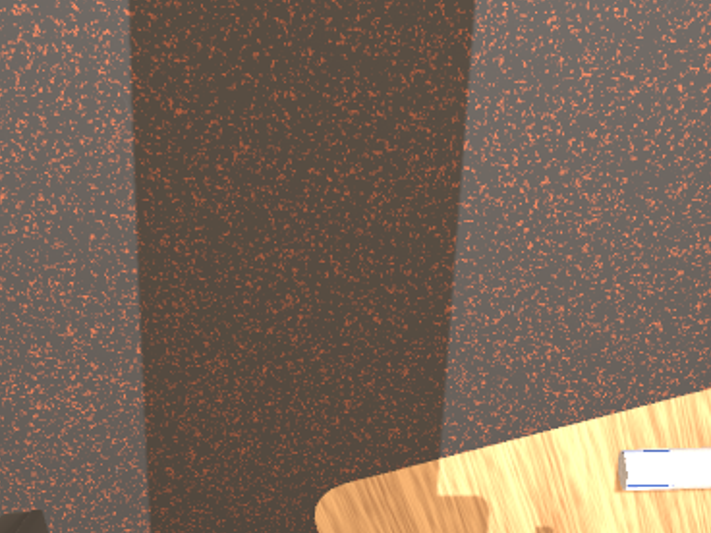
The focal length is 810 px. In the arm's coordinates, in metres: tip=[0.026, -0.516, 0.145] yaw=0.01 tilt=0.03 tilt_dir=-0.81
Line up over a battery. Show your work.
Battery: pixel (692, 468)
Where the gripper would land: (402, 215)
Gap right in the picture ≈ 0.099 m
Gap up in the picture ≈ -0.088 m
Picture right, in the arm's axes = (cos(yaw), sin(yaw)) = (cos(0.01), sin(0.01)) = (1.000, 0.010)
Picture up, in the arm's axes = (-sin(yaw), cos(yaw)) = (-0.010, 1.000)
Move = gap right × picture right + gap up × picture up = 0.099 × (1.000, 0.010) + (-0.088) × (-0.010, 1.000) = (0.100, -0.087) m
Target = tip + move = (0.026, -0.516) + (0.100, -0.087) = (0.126, -0.603) m
Distance to move = √(0.100² + (-0.087)²) = 0.133 m
Already lined up (within 0.02 m)? 0.133 ≥ 0.02, so no
